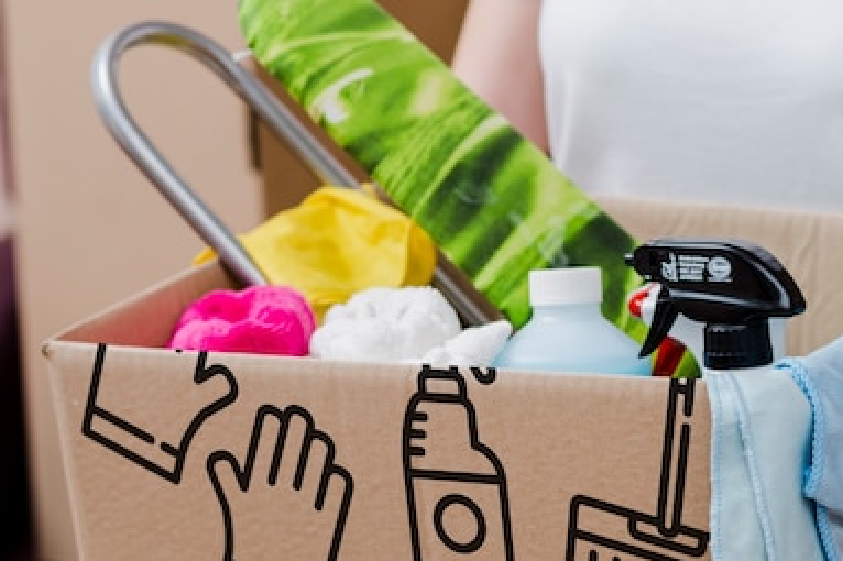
- Determine whether the white plastic bottle is wider than 0.2 m. Write 1 for yes and 0 for no.
- 0
- How wide should I open the fingers to get around the black spray nozzle?
- 0.08 m
- how far is it the yellow cloth at 340,247 to the white plastic bottle at 571,328
- 0.22 m
- Need depth of the yellow cloth at 340,247 from the camera.
- 1.71 m
